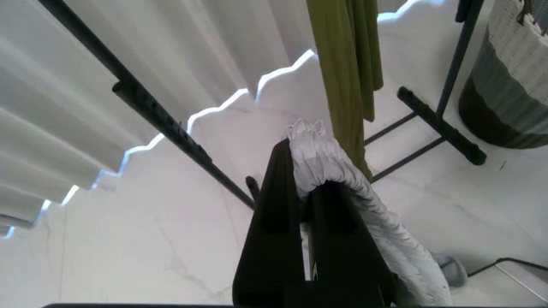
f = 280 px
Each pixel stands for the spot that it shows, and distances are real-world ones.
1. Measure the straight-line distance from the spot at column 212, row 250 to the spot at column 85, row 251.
0.636 m.
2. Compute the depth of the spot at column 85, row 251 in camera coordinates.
1.224 m.
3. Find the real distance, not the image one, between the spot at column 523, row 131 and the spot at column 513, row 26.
0.308 m.
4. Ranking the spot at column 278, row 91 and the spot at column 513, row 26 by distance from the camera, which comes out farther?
The spot at column 278, row 91.
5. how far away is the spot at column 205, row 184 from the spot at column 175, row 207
0.157 m.
